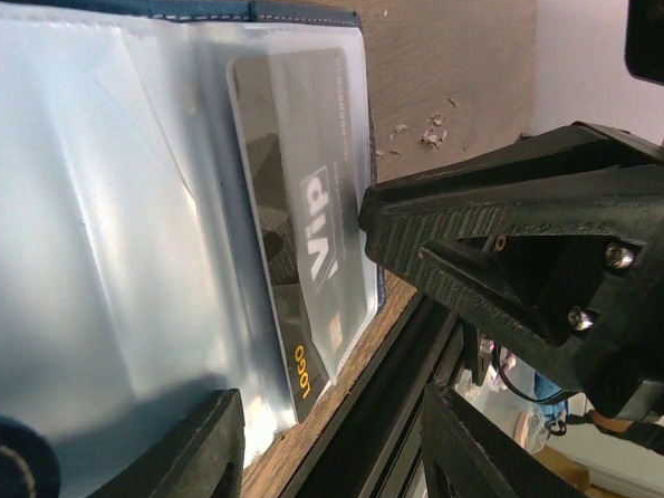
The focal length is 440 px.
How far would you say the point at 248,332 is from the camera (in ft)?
0.31

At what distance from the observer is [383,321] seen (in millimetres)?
181

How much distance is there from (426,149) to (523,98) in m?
0.31

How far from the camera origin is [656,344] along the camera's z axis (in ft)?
0.38

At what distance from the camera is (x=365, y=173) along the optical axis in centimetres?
13.0

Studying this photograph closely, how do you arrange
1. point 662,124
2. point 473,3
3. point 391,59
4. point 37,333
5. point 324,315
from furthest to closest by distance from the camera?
point 662,124, point 473,3, point 391,59, point 324,315, point 37,333

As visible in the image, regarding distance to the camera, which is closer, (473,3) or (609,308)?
(609,308)

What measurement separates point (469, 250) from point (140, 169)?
0.352 ft

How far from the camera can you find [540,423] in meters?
0.76

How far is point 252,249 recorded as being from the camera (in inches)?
3.60

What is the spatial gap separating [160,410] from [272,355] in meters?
0.03

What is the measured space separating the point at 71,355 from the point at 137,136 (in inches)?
1.35

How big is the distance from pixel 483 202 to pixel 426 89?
0.11 metres

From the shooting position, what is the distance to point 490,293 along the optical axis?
0.13 metres

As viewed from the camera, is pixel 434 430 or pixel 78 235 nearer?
pixel 78 235

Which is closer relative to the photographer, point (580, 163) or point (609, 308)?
point (609, 308)

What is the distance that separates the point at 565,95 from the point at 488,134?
12.14 inches

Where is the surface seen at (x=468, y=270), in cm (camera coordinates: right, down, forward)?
(4.0, 0.7, 13.0)

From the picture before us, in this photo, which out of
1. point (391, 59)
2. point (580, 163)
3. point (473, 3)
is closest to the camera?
point (580, 163)

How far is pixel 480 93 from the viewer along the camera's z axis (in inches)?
11.65

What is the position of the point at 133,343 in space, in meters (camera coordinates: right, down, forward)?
(-0.032, 0.015, 0.070)

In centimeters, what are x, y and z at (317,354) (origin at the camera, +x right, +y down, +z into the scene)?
(-0.4, 2.8, 11.4)

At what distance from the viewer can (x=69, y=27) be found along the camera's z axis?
5.9cm
